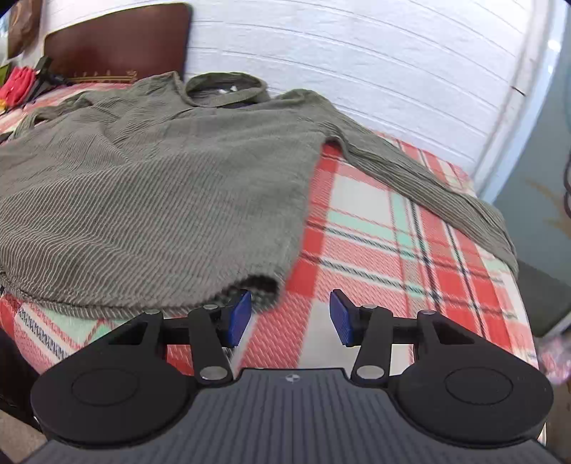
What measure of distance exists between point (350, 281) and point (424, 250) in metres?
0.113

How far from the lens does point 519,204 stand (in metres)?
0.529

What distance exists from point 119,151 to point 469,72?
67.4 centimetres

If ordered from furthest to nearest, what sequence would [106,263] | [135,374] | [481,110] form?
1. [481,110]
2. [106,263]
3. [135,374]

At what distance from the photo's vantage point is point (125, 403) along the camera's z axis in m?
0.041

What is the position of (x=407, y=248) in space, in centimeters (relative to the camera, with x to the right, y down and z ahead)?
(12.1, 1.6, 26.5)

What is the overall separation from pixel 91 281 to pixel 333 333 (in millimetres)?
174

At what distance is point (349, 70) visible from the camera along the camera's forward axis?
1.637 feet

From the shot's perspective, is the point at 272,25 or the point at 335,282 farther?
the point at 272,25

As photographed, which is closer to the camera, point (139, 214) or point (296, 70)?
point (139, 214)

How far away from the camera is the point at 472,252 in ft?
0.931

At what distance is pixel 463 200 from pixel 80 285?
44.6cm

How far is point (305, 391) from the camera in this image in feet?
0.171

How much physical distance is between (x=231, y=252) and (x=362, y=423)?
17.0cm

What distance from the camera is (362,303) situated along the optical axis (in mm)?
201

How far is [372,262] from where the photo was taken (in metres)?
0.242

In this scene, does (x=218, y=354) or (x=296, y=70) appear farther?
(x=296, y=70)

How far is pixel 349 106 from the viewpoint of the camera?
0.553 m

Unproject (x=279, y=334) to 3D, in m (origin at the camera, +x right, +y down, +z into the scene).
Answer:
(-0.008, 0.066, 0.169)

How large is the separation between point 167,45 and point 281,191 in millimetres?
601

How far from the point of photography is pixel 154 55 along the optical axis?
53.3 cm

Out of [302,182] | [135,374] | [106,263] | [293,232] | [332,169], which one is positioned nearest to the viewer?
[135,374]

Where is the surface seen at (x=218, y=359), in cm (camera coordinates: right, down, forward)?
(-1.9, 3.3, 6.4)
